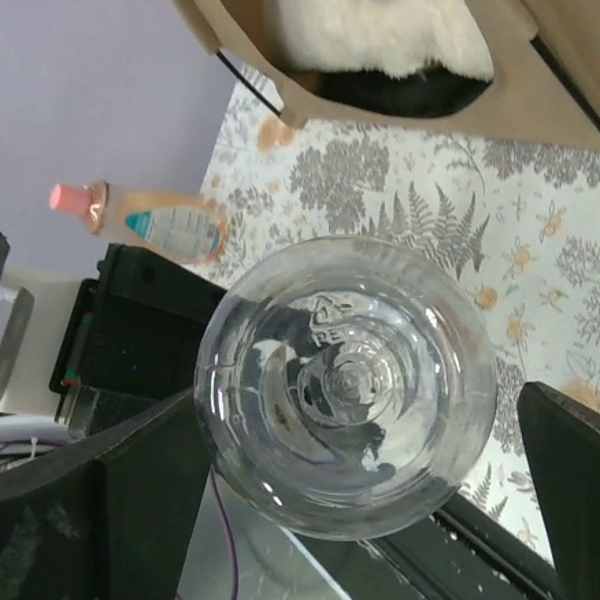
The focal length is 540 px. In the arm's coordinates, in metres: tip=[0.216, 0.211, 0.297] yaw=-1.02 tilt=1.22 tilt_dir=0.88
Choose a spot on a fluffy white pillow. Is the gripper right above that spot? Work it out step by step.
Fluffy white pillow: at (397, 32)
Spot straight below the gripper: (364, 394)
Gap right in the image ≈ -0.129 m, after correcting for the viewing angle (in raw pixels, the point is right of the landing spot)
Gap up in the image ≈ 0.316 m
Image right, in the arm's axes = (cos(yaw), sin(yaw)) = (cos(-1.02), sin(-1.02)) = (0.523, -0.852)
Image up, in the arm's axes = (-sin(yaw), cos(yaw)) = (0.852, 0.523)
Move = gap right × image right + gap up × image up = -0.129 × (0.523, -0.852) + 0.316 × (0.852, 0.523) = (0.202, 0.275) m
Target = tip + move = (0.216, 0.211) + (0.202, 0.275) = (0.418, 0.486) m
Distance to move = √(0.202² + 0.275²) = 0.341 m
Lined up (within 0.02 m)? 0.341 ≥ 0.02, so no
